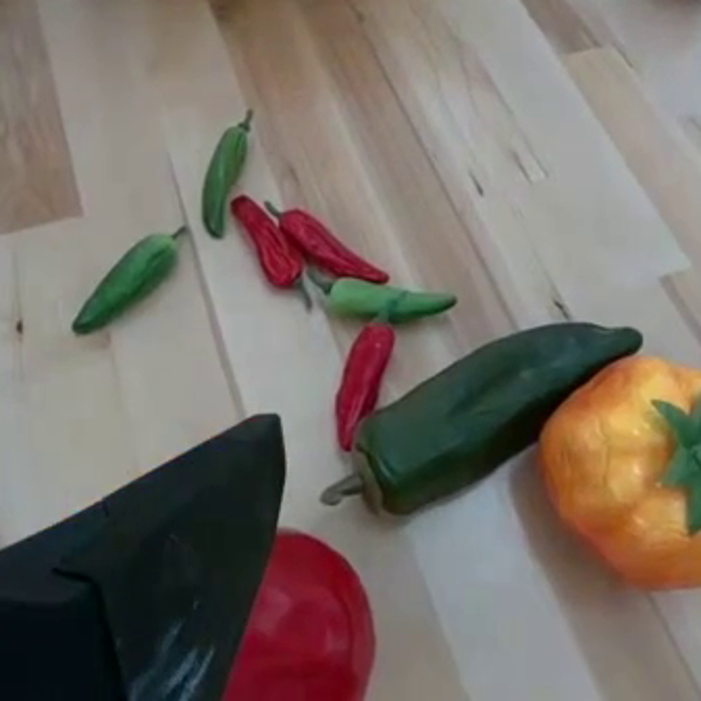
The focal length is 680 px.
If the red tomato at (308, 641) tows the orange pepper at (622, 473) behind it, which way is the pair heading in the image, left or right?
=> left
If you cut out the red tomato at (308, 641) and the orange pepper at (622, 473) and pasted them in a row reversing their left-to-right order, which would be leftmost, the orange pepper at (622, 473) or the red tomato at (308, 641)?
=> the orange pepper
